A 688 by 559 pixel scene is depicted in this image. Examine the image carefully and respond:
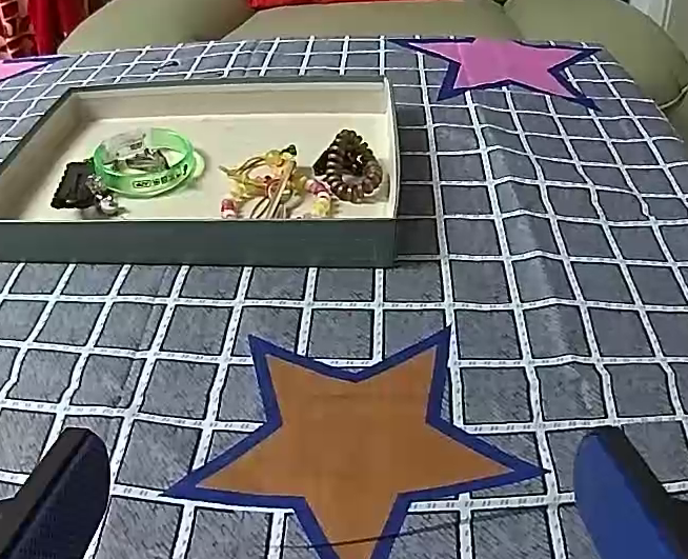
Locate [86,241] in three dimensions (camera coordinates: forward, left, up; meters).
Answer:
(0.385, 0.162, 0.023)

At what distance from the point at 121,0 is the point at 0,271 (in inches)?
31.95

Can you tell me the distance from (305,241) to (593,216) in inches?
8.18

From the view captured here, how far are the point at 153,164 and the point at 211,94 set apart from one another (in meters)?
0.12

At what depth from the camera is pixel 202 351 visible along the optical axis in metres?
0.34

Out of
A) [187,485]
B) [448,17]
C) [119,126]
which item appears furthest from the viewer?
[448,17]

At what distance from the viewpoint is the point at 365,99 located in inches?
21.17

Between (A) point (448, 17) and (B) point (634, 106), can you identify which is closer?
(B) point (634, 106)

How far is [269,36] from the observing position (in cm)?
104.0

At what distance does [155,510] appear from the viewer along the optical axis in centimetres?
26.6

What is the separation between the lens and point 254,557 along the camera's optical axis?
250mm

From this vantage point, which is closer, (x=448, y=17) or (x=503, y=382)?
(x=503, y=382)

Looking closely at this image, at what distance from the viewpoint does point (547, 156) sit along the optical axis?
49.4cm

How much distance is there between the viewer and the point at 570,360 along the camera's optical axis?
1.075 ft

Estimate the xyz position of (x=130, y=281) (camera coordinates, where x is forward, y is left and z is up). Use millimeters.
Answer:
(384, 131, -2)

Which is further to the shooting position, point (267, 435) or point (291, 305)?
point (291, 305)

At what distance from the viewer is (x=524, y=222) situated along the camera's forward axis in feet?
1.37

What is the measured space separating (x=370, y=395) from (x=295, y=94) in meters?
0.32

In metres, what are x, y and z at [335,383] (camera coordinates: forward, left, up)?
(0.322, 0.004, -0.052)

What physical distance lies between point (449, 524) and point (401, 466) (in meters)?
0.04

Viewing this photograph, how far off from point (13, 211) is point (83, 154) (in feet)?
0.30

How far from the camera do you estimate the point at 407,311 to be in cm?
36.1

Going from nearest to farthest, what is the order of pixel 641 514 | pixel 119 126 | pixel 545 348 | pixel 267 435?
pixel 641 514 → pixel 267 435 → pixel 545 348 → pixel 119 126
